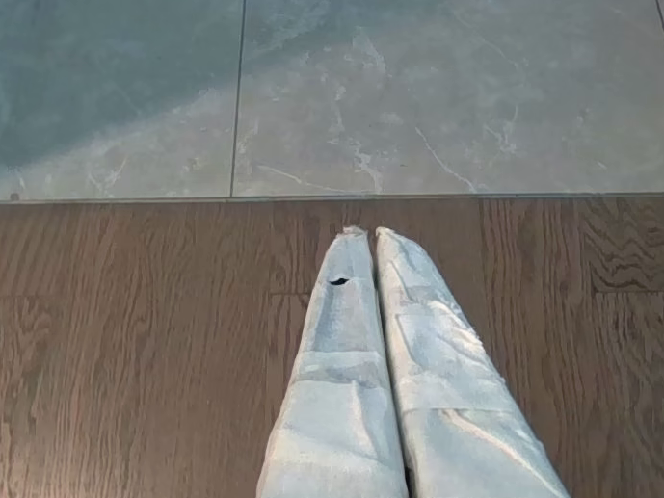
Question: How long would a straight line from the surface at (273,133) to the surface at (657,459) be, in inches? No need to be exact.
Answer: Just about 24in.

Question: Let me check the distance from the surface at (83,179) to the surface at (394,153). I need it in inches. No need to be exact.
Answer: Approximately 17in.

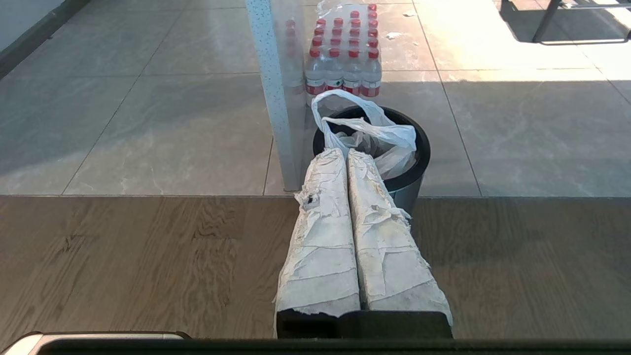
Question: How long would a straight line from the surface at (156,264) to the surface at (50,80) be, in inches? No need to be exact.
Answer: Just about 44in.

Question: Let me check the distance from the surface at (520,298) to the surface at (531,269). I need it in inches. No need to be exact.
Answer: Approximately 3in.

